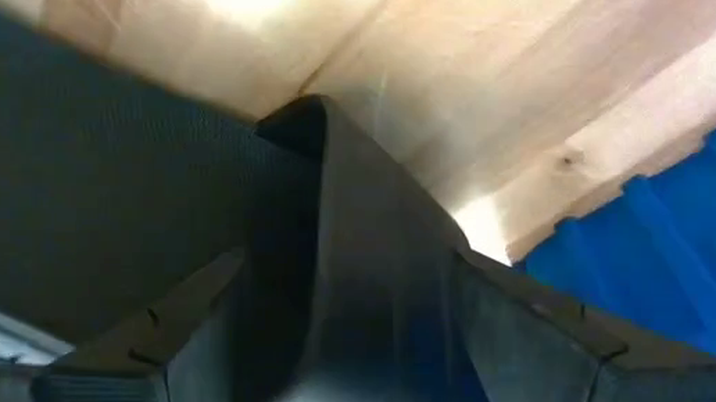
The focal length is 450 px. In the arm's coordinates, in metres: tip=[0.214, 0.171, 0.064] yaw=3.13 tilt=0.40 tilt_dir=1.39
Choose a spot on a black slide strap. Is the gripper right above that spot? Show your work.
Black slide strap: pixel (348, 261)
Where the gripper would land: (361, 266)
Gap right in the image ≈ -0.004 m
Gap up in the image ≈ 0.010 m
Image right, in the arm's axes = (cos(yaw), sin(yaw)) = (cos(3.13), sin(3.13)) = (-1.000, 0.012)
Image up, in the arm's axes = (-sin(yaw), cos(yaw)) = (-0.012, -1.000)
Move = gap right * image right + gap up * image up = -0.004 * (-1.000, 0.012) + 0.010 * (-0.012, -1.000) = (0.004, -0.010) m
New position = tip + move = (0.214, 0.171) + (0.004, -0.010) = (0.218, 0.161) m
Distance to move = sqrt(0.004^2 + (-0.010)^2) = 0.011 m
Lined up (within 0.02 m)? 0.011 < 0.02, so yes
